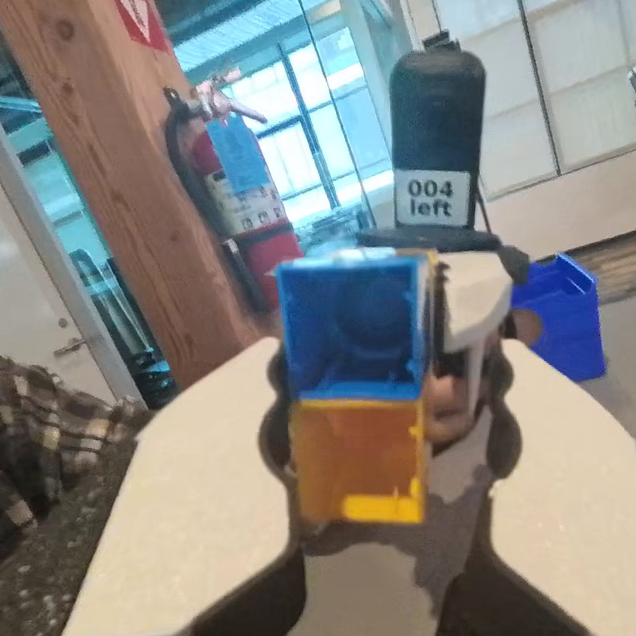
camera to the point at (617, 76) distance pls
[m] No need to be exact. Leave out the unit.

4.5

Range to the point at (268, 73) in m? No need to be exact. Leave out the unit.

5.1

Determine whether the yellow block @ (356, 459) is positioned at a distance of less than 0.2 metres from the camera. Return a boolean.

True

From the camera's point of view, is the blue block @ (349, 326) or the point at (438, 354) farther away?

point at (438, 354)

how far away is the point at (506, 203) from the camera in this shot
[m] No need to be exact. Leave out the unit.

4.9

